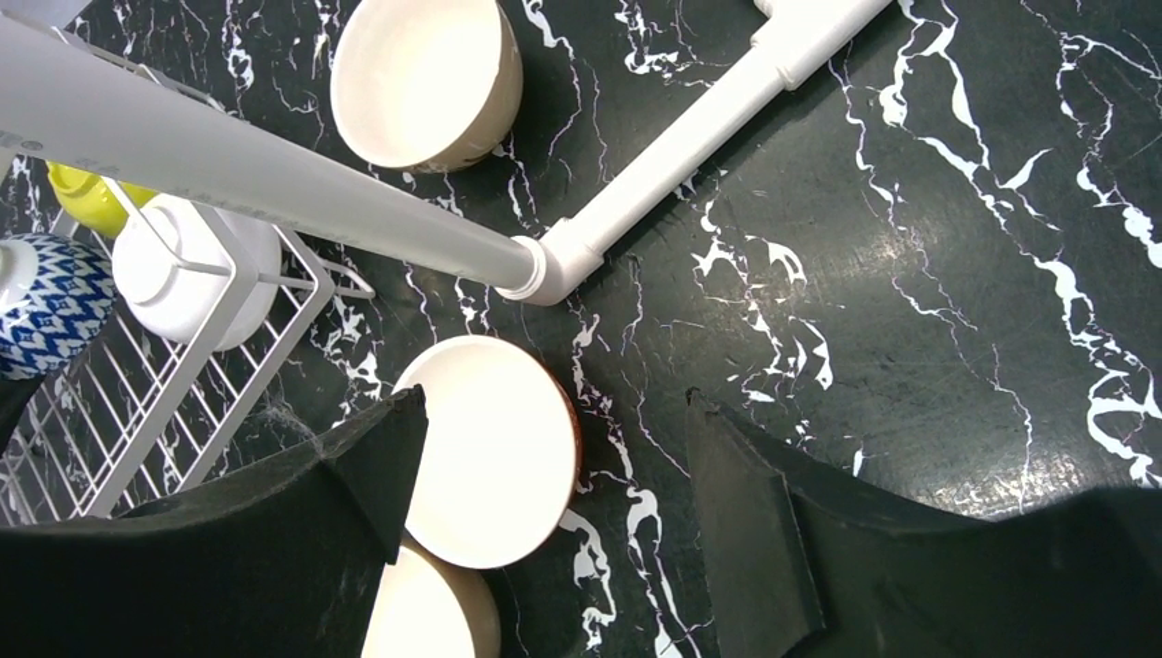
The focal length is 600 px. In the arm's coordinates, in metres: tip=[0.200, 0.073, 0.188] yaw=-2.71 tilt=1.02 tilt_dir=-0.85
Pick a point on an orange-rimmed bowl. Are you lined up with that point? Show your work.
Orange-rimmed bowl: pixel (487, 454)
Going straight down, the gripper lands at: (708, 393)
Error right in the picture ~ -0.119 m
Error up in the picture ~ -0.034 m
Picture right, in the arm's axes = (cos(yaw), sin(yaw)) = (cos(-2.71), sin(-2.71)) = (-0.908, -0.418)
Picture up, in the arm's axes = (-sin(yaw), cos(yaw)) = (0.418, -0.908)
Move = error right * picture right + error up * picture up = -0.119 * (-0.908, -0.418) + (-0.034) * (0.418, -0.908) = (0.094, 0.081) m
Target = tip + move = (0.200, 0.073) + (0.094, 0.081) = (0.294, 0.154) m
Length of the move = sqrt(0.094**2 + 0.081**2) = 0.124 m
Lined up (within 0.02 m)? 0.124 >= 0.02, so no
